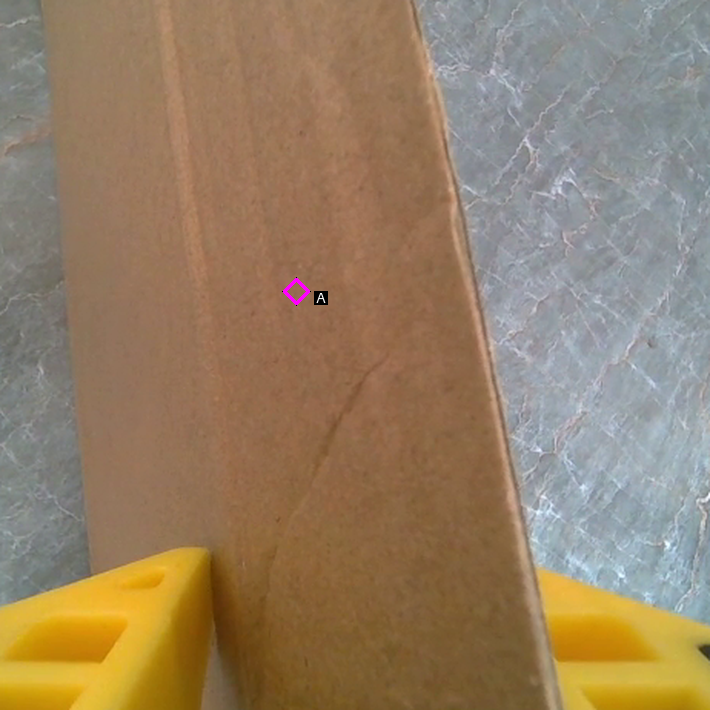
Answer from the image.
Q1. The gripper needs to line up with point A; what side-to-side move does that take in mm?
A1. Probably 4 millimetres to the left.

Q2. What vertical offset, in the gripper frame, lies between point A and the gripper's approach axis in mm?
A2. 47 millimetres up.

